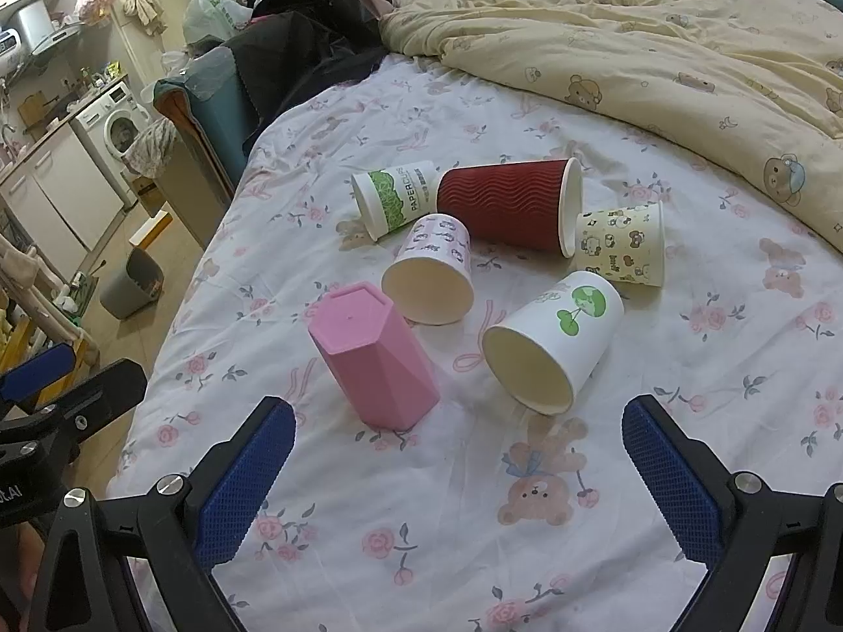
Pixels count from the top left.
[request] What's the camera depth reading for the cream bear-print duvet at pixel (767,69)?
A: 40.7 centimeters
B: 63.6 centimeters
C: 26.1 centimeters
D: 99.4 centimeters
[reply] A
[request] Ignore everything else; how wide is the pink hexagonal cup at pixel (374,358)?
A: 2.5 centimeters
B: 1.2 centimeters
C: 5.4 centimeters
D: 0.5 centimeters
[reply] C
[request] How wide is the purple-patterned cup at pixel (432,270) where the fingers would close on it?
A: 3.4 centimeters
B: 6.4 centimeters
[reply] B
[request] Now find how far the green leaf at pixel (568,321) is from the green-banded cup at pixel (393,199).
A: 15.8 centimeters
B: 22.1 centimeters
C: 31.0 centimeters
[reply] B
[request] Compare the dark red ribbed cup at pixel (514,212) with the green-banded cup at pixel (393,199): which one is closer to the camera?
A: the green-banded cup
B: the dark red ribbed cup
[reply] B
